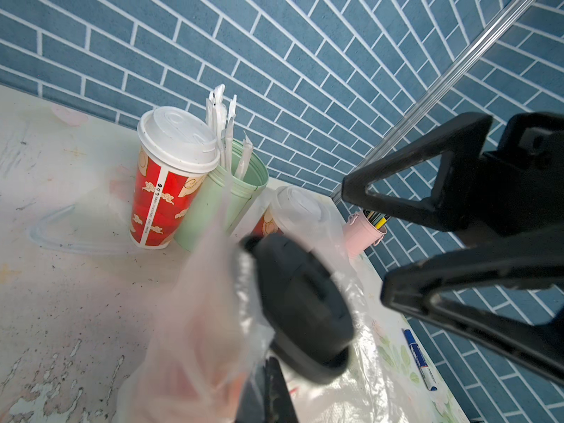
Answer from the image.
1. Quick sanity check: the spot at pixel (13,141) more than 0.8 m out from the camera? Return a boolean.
False
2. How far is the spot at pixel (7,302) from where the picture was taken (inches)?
8.3
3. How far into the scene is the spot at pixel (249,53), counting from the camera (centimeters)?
51.7
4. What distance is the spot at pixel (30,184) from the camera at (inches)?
11.6
